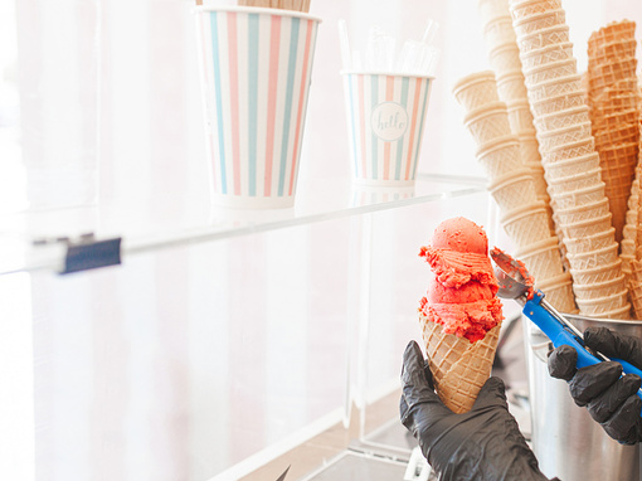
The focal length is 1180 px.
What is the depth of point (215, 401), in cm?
136.1
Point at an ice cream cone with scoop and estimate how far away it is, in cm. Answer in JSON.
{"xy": [460, 311], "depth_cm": 90.7}
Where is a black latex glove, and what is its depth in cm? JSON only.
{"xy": [471, 447], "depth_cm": 87.3}
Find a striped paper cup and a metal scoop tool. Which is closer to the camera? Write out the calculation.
Striped paper cup: pixel (254, 100), depth ≈ 83.9 cm
Metal scoop tool: pixel (563, 331), depth ≈ 97.1 cm
Comparison: 83.9 < 97.1
Answer: striped paper cup
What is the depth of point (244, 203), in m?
0.867
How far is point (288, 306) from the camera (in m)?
1.830
